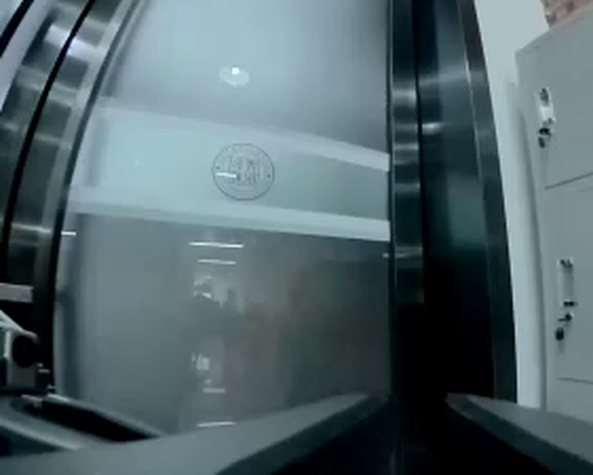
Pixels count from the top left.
how far away is point x=161, y=47 from the camera in this shot
(Unit: centimeters)
About 80.7 cm.
What's the as-the-crow-flies distance from point x=311, y=239 to point x=239, y=163? (Unit: centimeters)
About 25.1 cm.
Would you say point x=239, y=163 lies more than 200 cm from where the camera is? Reply YES or NO.
NO.
For this image, is point x=307, y=188 less than 58 cm away from the camera? Reply YES or NO.
NO.
Let me know the depth of point x=224, y=165. (Unit: centimeters)
About 78.5 cm.
How far does point x=568, y=157 lie from the point of view of this shot? (Unit: centimeters)
About 54.6 cm.
